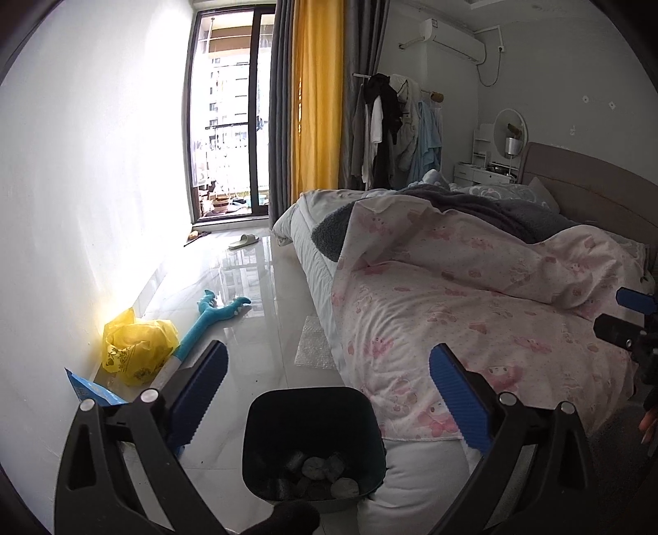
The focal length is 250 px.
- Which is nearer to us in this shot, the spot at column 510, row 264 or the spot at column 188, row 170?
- The nearer one is the spot at column 510, row 264.
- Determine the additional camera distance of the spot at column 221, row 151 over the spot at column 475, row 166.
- About 0.46 m.
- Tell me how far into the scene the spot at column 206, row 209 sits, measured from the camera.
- Depth: 2.64 m.
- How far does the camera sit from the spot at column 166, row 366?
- Close to 0.72 m.
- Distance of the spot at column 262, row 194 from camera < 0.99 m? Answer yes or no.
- no
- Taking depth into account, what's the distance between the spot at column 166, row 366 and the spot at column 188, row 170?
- Roughly 1.84 m.
